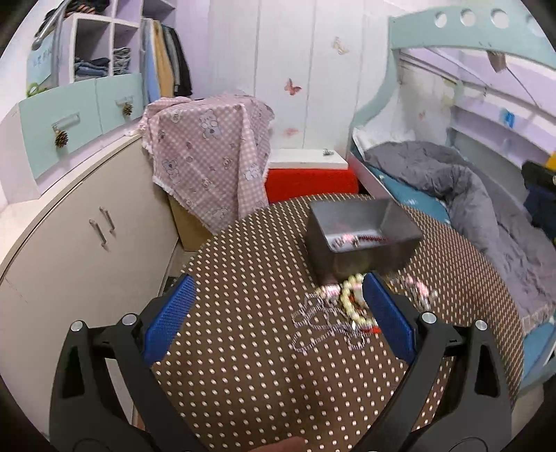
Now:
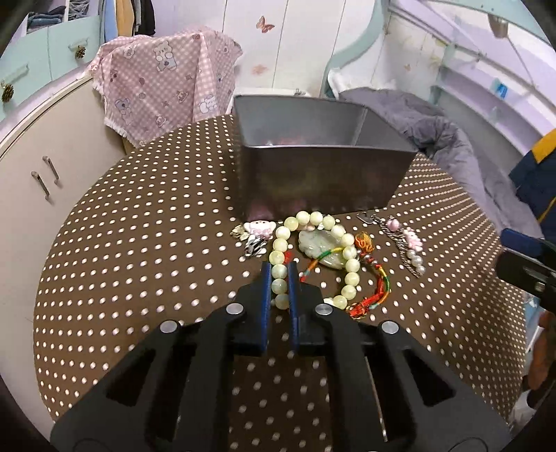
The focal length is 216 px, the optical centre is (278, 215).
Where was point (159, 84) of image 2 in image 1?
[205, 150]
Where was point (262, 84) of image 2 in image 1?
[293, 145]
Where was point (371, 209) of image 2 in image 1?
[395, 271]
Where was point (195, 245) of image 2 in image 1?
[294, 301]
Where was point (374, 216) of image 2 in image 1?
[397, 275]
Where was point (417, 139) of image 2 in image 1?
[437, 189]
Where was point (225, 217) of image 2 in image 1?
[308, 284]
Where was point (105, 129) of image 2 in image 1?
[153, 186]
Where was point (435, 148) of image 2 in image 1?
[453, 194]
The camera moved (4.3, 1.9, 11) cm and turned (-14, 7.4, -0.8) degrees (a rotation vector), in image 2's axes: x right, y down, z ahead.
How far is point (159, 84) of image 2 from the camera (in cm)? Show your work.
Same point in image 1: (205, 150)
Lens distortion: too large to triangulate
Depth by eye ≈ 62.3 cm
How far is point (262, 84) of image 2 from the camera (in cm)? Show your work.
Same point in image 1: (293, 145)
Lens distortion: too large to triangulate
Depth by eye ≈ 135.1 cm
